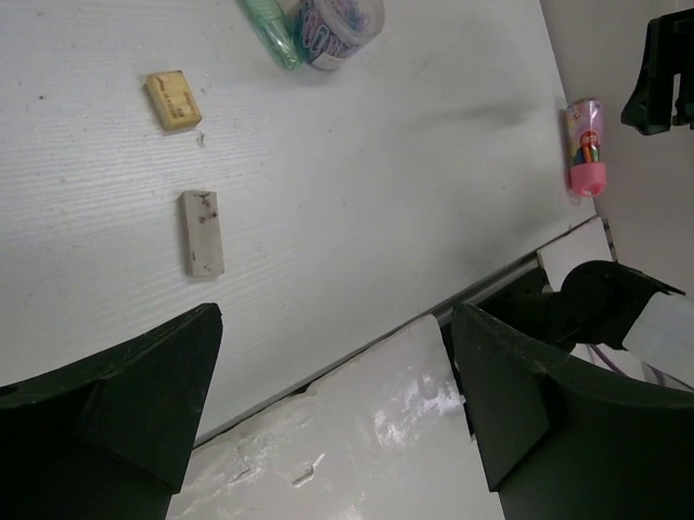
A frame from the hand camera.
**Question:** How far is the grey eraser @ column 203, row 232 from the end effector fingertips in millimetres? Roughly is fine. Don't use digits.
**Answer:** One hundred fifty millimetres

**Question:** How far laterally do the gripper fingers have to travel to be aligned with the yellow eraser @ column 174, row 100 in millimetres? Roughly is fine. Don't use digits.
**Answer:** Left by one hundred four millimetres

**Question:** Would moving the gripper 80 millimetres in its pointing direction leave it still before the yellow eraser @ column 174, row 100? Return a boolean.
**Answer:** True

